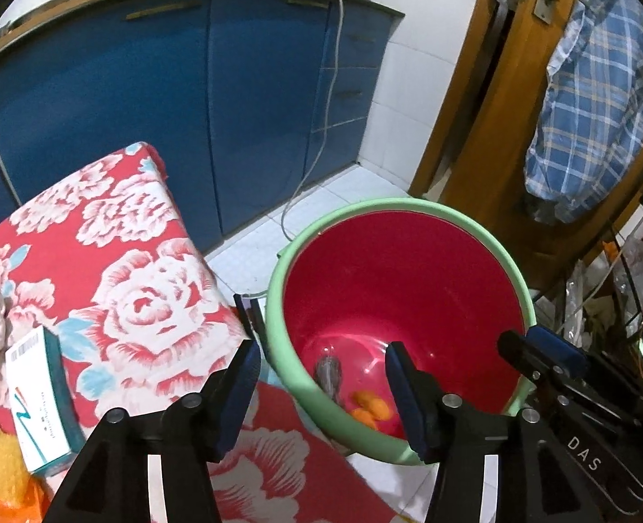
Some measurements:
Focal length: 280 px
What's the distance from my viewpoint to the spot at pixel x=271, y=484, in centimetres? 10.3 centimetres
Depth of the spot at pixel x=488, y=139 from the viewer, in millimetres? 545 millimetres
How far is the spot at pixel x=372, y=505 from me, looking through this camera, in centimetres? 9.9 centimetres
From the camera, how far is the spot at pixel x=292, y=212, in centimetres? 101.8 centimetres
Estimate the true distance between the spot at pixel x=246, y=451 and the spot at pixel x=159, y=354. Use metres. 0.074 metres
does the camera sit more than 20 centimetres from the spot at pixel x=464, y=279 yep
